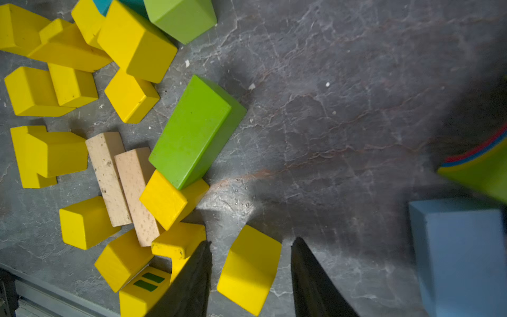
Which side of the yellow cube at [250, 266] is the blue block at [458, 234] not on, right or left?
Left
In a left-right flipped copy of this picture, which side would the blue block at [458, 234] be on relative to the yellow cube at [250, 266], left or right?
Left
